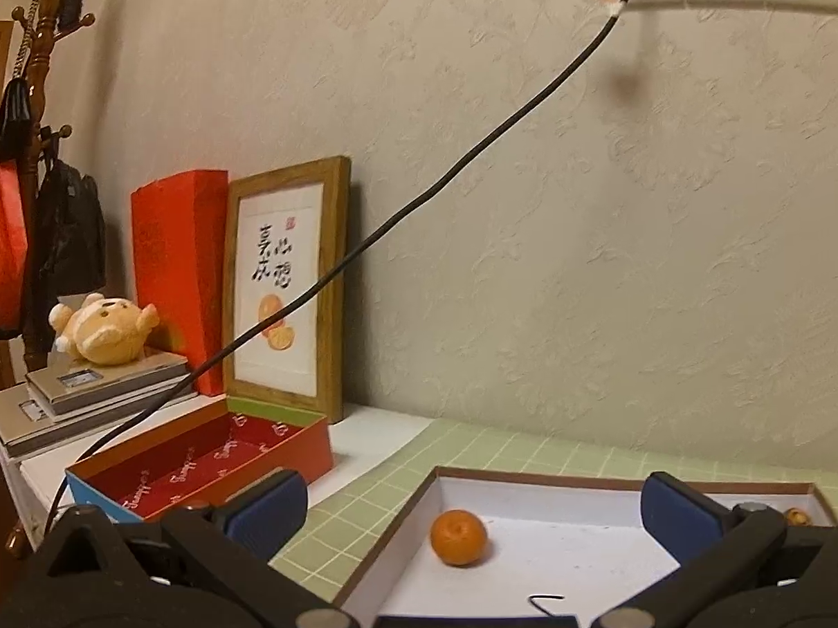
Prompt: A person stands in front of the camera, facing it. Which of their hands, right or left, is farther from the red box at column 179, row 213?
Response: left

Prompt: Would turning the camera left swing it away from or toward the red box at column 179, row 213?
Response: toward

